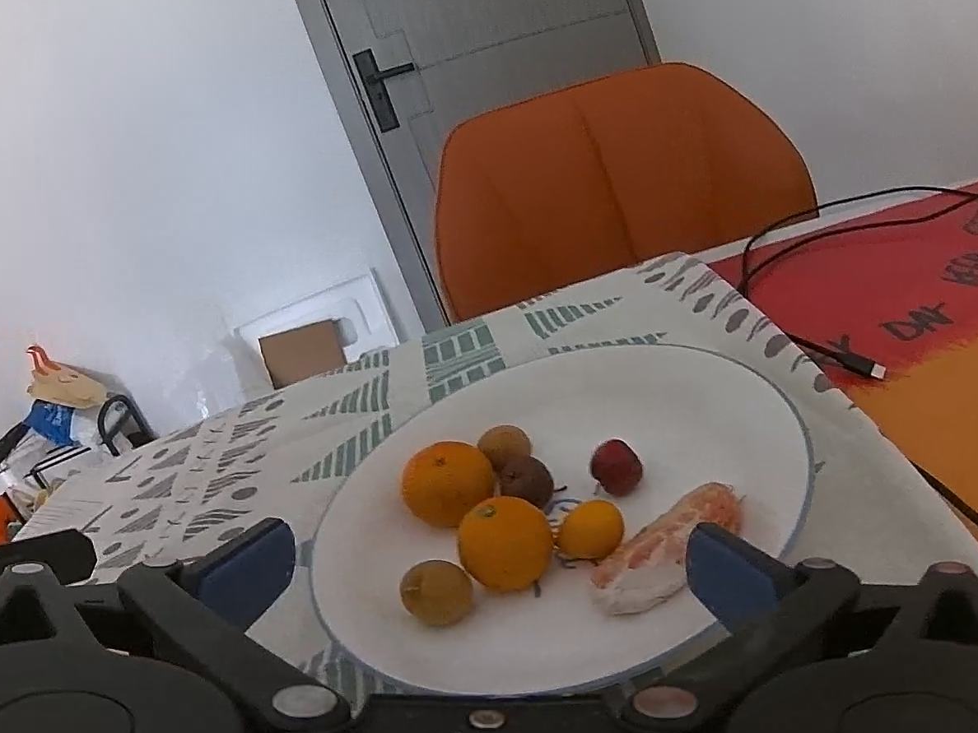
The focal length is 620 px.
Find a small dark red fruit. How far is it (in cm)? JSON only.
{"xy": [613, 467], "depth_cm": 25.5}
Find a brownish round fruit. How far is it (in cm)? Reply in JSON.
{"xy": [435, 590], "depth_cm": 22.2}
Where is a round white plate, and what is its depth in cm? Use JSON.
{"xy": [700, 419], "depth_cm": 26.5}
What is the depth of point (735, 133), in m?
0.673
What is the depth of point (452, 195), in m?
0.697
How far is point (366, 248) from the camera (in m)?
1.671
